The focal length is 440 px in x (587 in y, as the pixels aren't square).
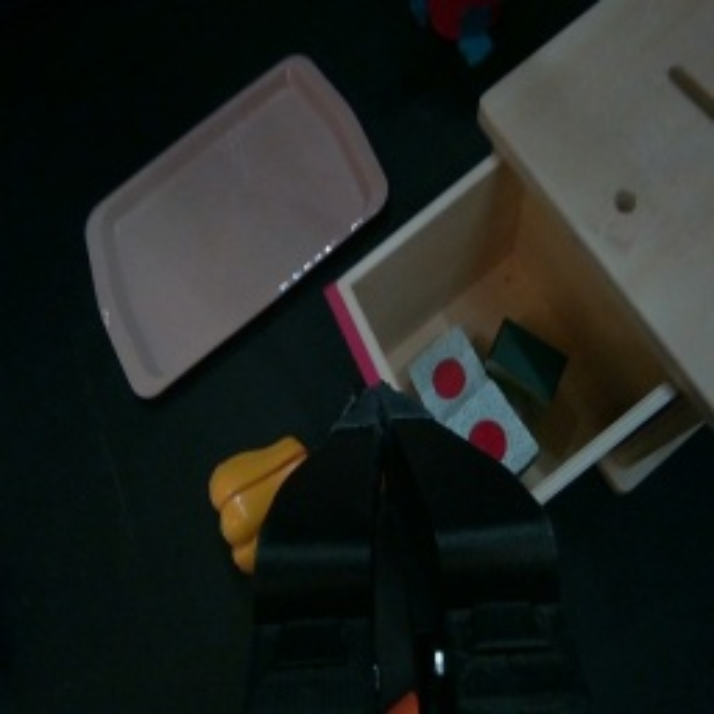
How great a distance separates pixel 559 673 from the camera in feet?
0.218

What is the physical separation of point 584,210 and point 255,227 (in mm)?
250

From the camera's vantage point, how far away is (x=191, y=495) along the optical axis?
30.0 cm

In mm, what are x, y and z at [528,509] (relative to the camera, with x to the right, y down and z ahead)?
(31, 21, 79)

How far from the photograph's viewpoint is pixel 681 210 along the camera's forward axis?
18.5cm

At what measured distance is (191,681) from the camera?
26.3 centimetres

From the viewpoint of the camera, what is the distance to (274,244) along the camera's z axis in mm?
349

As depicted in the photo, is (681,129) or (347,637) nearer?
(347,637)

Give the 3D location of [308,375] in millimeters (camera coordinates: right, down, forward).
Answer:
(-36, 11, 314)

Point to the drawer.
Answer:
(481, 350)

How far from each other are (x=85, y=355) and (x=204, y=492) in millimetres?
146

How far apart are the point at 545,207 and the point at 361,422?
0.468 ft

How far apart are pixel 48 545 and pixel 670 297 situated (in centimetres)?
38.7

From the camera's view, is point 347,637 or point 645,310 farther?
point 645,310

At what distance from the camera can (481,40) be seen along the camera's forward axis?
1.246 ft

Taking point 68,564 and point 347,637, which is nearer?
point 347,637

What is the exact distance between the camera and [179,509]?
299mm

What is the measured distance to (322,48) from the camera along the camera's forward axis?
42.1 centimetres
